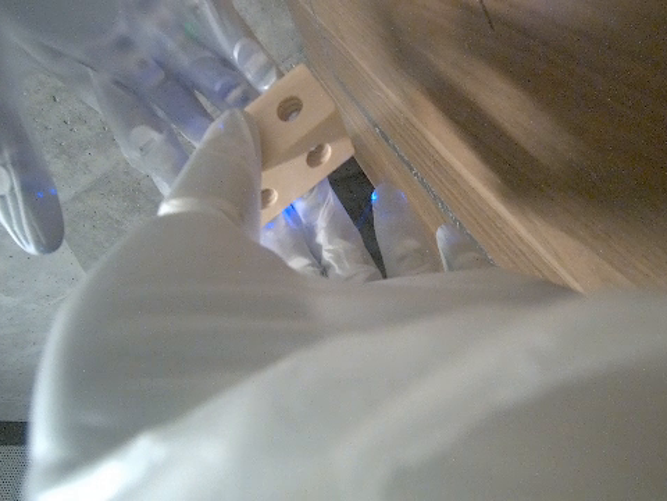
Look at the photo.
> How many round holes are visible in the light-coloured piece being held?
Three round holes are visible in the piece.
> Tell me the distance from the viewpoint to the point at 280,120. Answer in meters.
0.122 m
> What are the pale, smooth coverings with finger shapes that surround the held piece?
They appear to be gloves, worn on a pair of hands.
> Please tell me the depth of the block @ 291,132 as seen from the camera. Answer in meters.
0.121 m
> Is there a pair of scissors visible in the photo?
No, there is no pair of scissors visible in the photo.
